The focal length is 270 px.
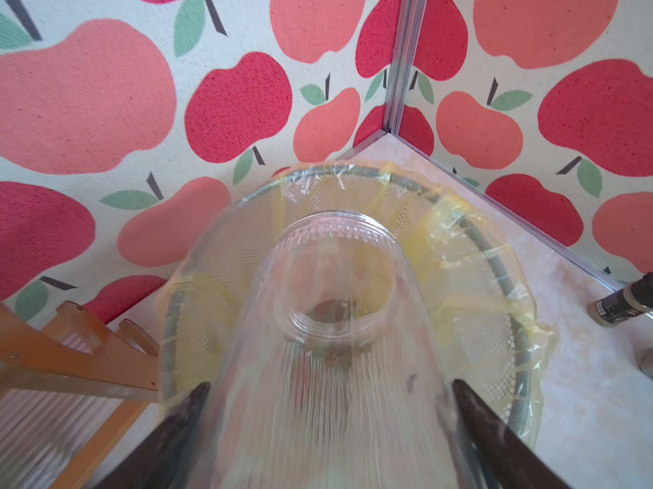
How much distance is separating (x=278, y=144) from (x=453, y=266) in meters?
0.405

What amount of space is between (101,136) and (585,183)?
71.9 centimetres

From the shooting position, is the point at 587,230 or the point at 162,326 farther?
the point at 587,230

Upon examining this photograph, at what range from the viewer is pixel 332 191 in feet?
0.809

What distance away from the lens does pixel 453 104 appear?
1.850 ft

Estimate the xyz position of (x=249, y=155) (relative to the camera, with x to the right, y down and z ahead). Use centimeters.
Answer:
(-13.4, -14.7, 47.9)

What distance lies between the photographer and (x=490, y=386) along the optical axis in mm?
166

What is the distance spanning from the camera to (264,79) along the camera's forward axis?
1.365ft

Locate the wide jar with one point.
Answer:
(336, 263)

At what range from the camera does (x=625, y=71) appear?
355 mm

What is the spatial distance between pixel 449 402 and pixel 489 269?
0.430 ft

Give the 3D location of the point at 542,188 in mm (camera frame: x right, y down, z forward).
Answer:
(414, -100, 519)

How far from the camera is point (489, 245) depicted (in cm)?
19.0

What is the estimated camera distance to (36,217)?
0.322m

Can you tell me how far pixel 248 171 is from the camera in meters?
0.499

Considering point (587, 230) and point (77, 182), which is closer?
point (77, 182)

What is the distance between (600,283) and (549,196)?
0.165 m

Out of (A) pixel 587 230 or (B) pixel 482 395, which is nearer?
(B) pixel 482 395
